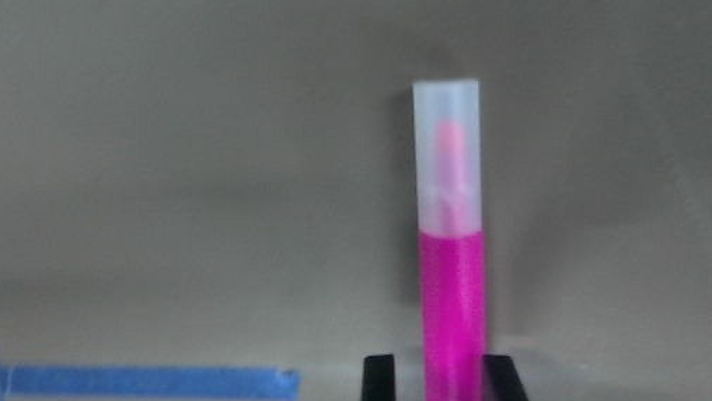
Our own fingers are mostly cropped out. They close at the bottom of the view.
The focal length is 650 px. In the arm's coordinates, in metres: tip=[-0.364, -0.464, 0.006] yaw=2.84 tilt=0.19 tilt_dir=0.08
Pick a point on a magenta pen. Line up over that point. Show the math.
Magenta pen: at (446, 104)
Where the gripper would land: (436, 394)
Gap right in the image ≈ 0.002 m
Gap up in the image ≈ 0.072 m
Image right, in the arm's axes = (cos(yaw), sin(yaw)) = (cos(2.84), sin(2.84)) = (-0.955, 0.297)
Image up, in the arm's axes = (-sin(yaw), cos(yaw)) = (-0.297, -0.955)
Move = gap right · image right + gap up · image up = 0.002 · (-0.955, 0.297) + 0.072 · (-0.297, -0.955) = (-0.023, -0.068) m
New position = tip + move = (-0.364, -0.464) + (-0.023, -0.068) = (-0.387, -0.532) m
Length of the move = √((-0.023)² + (-0.068)²) = 0.072 m
Lined up before moving (within 0.02 m)? 0.072 ≥ 0.02, so no
